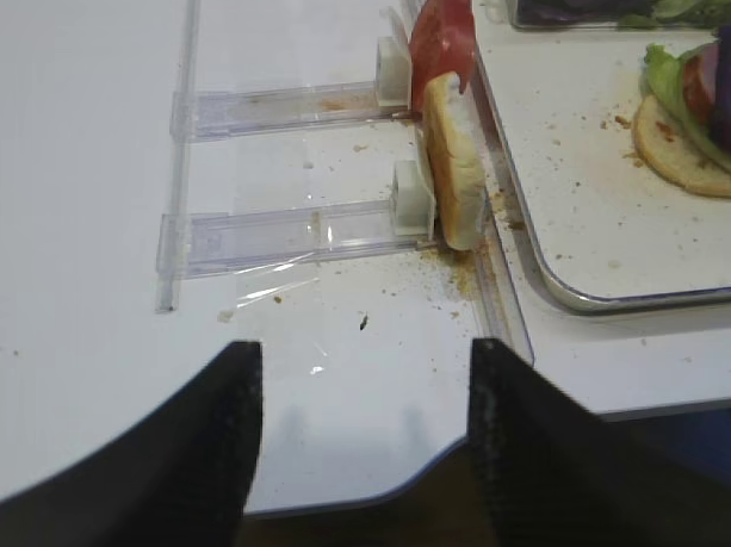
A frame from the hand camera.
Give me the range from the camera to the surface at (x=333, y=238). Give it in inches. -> Estimated at 13.1 in.
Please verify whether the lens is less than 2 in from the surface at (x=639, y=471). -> No
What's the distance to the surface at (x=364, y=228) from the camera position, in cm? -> I'd say 33.5 cm.
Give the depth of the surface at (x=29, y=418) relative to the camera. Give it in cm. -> The surface at (x=29, y=418) sits about 28.4 cm away.
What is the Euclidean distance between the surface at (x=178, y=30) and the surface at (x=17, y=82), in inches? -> Approximately 4.6 in.
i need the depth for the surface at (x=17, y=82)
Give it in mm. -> Approximately 404 mm.
